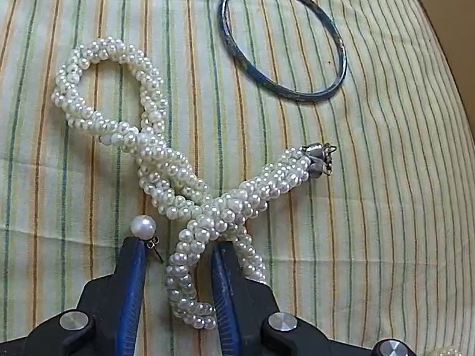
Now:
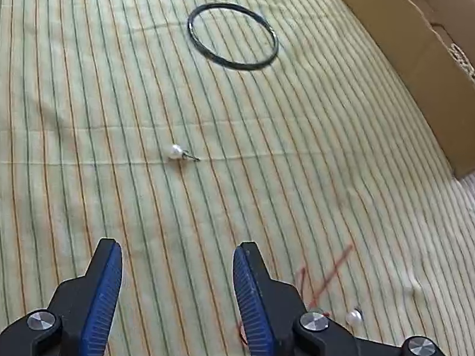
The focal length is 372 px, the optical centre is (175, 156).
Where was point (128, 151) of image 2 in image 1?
[64, 218]
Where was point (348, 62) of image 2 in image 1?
[427, 119]
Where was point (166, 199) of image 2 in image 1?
hidden
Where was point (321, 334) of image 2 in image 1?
on the gripper
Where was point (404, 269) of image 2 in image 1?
out of view
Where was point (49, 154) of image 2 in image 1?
out of view
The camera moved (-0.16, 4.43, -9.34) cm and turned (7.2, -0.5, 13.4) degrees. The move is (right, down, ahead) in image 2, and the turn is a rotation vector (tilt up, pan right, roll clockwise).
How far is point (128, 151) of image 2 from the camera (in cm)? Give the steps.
Same point in image 1: (64, 218)
Lens distortion: too large to triangulate
Estimated depth ≈ 20.4 cm
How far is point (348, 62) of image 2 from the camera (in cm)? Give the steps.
Same point in image 1: (427, 119)
Lens distortion: too large to triangulate
Estimated depth ≈ 27.1 cm
